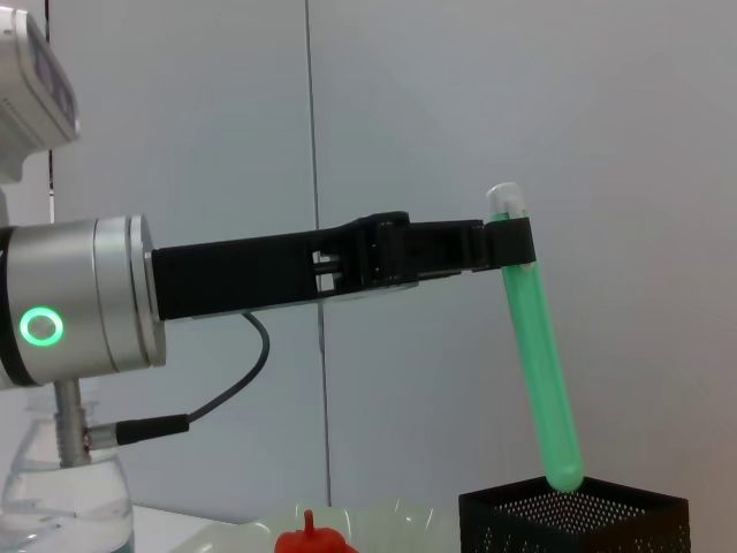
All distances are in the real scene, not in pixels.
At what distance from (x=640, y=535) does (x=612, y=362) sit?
0.211m

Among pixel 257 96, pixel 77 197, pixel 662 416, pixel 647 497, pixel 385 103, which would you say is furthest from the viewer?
pixel 77 197

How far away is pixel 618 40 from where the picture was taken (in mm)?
477

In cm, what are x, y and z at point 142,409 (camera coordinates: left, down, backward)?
(25.5, 14.3, -76.3)

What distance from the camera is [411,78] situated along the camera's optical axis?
1.877 ft

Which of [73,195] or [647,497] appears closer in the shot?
[647,497]

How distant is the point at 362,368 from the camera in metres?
0.599

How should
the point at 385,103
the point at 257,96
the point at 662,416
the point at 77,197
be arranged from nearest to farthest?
the point at 662,416, the point at 385,103, the point at 257,96, the point at 77,197

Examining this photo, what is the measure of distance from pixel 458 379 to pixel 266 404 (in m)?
0.209

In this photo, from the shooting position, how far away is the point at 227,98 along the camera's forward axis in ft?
2.274

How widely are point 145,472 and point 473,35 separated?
0.558 meters

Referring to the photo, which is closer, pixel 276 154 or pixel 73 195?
pixel 276 154

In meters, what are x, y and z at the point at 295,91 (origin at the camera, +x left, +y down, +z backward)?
(0.075, -0.172, -0.643)

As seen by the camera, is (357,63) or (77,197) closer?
(357,63)

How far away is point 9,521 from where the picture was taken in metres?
0.319

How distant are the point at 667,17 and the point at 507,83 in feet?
0.377

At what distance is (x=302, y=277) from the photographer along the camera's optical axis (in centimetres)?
23.4

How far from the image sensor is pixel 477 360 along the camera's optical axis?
1.758ft

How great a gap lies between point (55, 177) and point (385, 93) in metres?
0.480

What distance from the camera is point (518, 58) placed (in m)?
0.519

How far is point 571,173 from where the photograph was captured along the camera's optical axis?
1.622ft

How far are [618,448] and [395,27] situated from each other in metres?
0.372

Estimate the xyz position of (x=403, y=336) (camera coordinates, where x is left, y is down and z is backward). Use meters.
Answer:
(-0.022, 0.049, -0.574)
